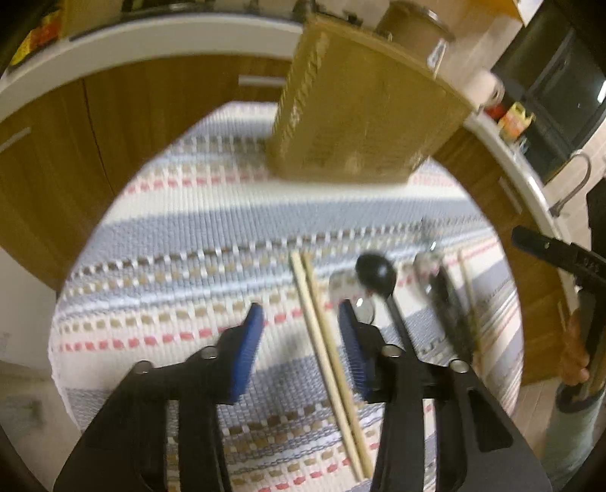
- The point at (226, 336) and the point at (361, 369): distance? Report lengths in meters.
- Approx. 0.056 m.
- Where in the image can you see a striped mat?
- (171, 242)
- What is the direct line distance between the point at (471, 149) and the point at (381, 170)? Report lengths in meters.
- Approx. 0.743 m.
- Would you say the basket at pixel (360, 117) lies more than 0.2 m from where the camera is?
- Nope.
